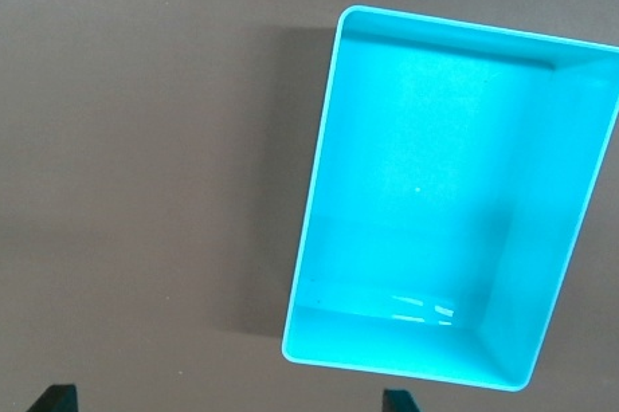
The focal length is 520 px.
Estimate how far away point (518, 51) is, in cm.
48.2
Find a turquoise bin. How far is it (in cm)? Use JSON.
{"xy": [461, 148], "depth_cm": 53.5}
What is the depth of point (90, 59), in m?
0.518
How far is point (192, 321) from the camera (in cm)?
59.5
